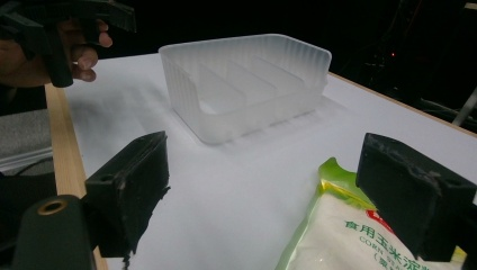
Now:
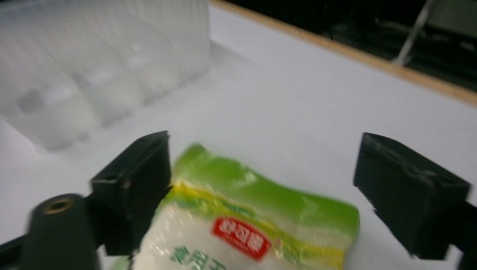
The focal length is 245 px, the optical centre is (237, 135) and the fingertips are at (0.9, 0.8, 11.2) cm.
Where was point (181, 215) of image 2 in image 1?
[339, 203]
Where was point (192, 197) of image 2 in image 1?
[341, 193]
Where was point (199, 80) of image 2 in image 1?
[309, 116]
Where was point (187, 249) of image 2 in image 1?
[355, 223]
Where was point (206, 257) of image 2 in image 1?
[373, 230]
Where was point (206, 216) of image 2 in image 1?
[356, 206]
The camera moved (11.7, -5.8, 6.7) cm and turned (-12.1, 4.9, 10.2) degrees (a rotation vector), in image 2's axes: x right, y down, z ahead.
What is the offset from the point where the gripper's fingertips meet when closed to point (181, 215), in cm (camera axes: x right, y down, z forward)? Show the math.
In image 1: (339, 203)
Lens distortion: small
With the camera's turn undone = (339, 203) rotated by (12.1, -4.9, -10.2) degrees = (318, 133)
Parallax in x = 318 - 181 = 137 px
Pixels from centre = 318 - 237 = 81 px
Depth = (focal length × move right - pixels from centre × move ahead) / parallax = (245 × 11.7 - 81 × 6.7) / 137 = (2866.5 - 542.7) / 137 = 2323.8 / 137 = 17.0 cm
Right of the camera = (x - centre x) × depth / focal length = (181 - 237) × 17.0 / 245 = -3.9 cm
Down from the camera = (y - centre y) × depth / focal length = (215 - 135) × 17.0 / 245 = 5.6 cm
From the fingertips = (right, down, depth) - fingertips = (-3.9, 5.6, 17.0) - (0.9, 0.8, 11.2) = (-4.8, 4.8, 5.8) cm
Is that point where the fingertips would close? no
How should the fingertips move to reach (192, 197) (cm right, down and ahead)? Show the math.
In image 1: (341, 193)
Lens distortion: small
With the camera's turn undone = (341, 193) rotated by (12.1, -4.9, -10.2) degrees = (319, 123)
Parallax in x = 319 - 192 = 127 px
Pixels from centre = 319 - 237 = 82 px
Depth = (focal length × move right - pixels from centre × move ahead) / parallax = (245 × 11.7 - 82 × 6.7) / 127 = (2866.5 - 549.4) / 127 = 2317.1 / 127 = 18.2 cm
Right of the camera = (x - centre x) × depth / focal length = (192 - 237) × 18.2 / 245 = -3.3 cm
Down from the camera = (y - centre y) × depth / focal length = (197 - 135) × 18.2 / 245 = 4.6 cm
From the fingertips = (right, down, depth) - fingertips = (-3.3, 4.6, 18.2) - (0.9, 0.8, 11.2) = (-4.2, 3.8, 7.0) cm
Is that point where the fingertips would close? no
